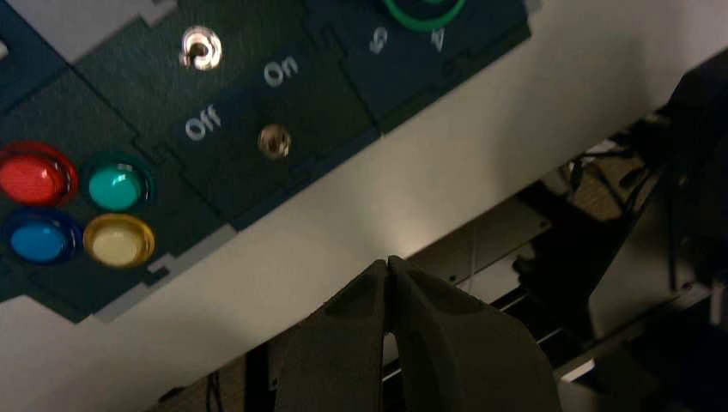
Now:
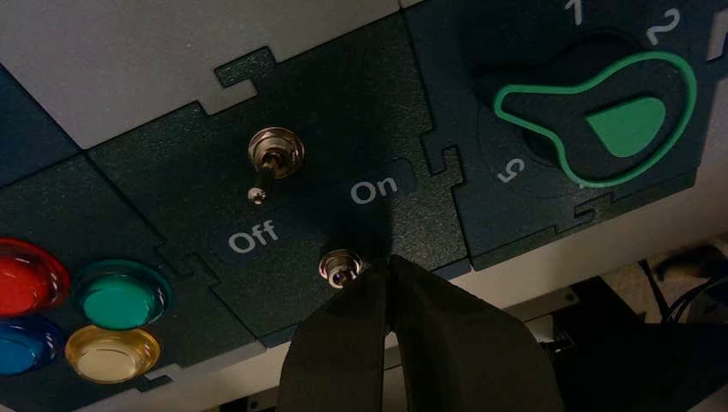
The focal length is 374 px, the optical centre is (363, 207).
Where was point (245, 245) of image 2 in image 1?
[198, 132]
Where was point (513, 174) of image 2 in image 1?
[381, 41]
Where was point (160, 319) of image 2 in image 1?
[149, 204]
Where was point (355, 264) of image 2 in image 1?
[285, 136]
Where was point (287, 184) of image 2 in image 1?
[215, 73]
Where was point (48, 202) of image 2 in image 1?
[53, 110]
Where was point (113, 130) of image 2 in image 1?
[88, 45]
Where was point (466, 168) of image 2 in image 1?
[343, 43]
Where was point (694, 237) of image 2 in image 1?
[614, 124]
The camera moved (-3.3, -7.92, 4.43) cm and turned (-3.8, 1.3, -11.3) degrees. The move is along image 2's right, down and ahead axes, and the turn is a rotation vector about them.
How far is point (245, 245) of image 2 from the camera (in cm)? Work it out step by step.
Match in image 1: (198, 132)
Lens distortion: small
Corrected for the turn = (198, 132) rotated by (3.8, -1.3, 11.3) degrees = (206, 72)
Disparity in y = 72 − 245 = -173 px
Pixels from centre = 72 − 207 = -135 px
Depth = (focal length × move down − pixels from centre × move ahead) ÷ disparity = (374 × (-7.92) − (-135) × 4.43) ÷ (-173) = (-2962.08 − (-598.05)) ÷ (-173) = -2364.03 ÷ (-173) = 13.7 cm
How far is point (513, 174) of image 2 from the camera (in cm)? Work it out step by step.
Match in image 1: (381, 41)
Lens distortion: small
Corrected for the turn = (381, 41) rotated by (3.8, -1.3, 11.3) degrees = (409, 17)
Disparity in y = 17 − 174 = -157 px
Pixels from centre = 17 − 207 = -190 px
Depth = (focal length × move down − pixels from centre × move ahead) ÷ disparity = (374 × (-7.92) − (-190) × 4.43) ÷ (-157) = (-2962.08 − (-841.7)) ÷ (-157) = -2120.38 ÷ (-157) = 13.5 cm
